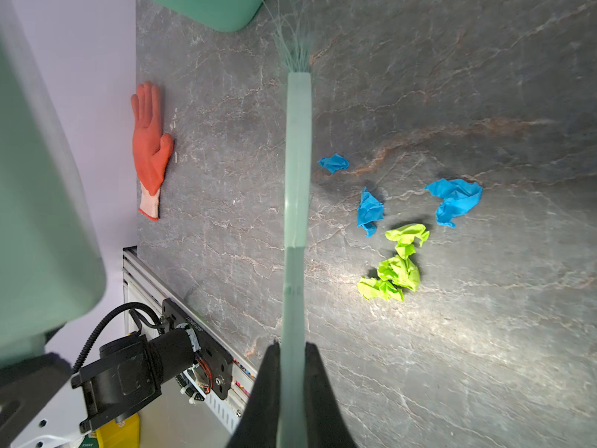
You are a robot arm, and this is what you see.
Guess how far the matching brush at (297,155) is from the lens. Answer in millimetres.
Around 97 millimeters.

Estimate the camera's range to the dark grey veined table at (509,349). Answer in millimetres.
172 millimeters or so.

Can you tell if the point at (286,43) is closer to the camera than the point at (173,285)? Return a boolean.
true

Depth-wise, which is further back, the point at (416,201) or the point at (222,254)?
The point at (222,254) is more distant.

the point at (378,373) further than 310 millimeters from cam
Return a boolean.
false

Can you tell how far the point at (506,297) is from the camera? Answer in millimetres.
Depth: 170 millimeters.

If I drew a straight line from the matching brush at (297,155) to the dark grey veined table at (509,349), how long would it be? Answer in millimetres.
It's about 188 millimeters.

How far from the camera would you say the point at (145,350) is? Answer in millimetres.
Roughly 355 millimeters from the viewpoint.

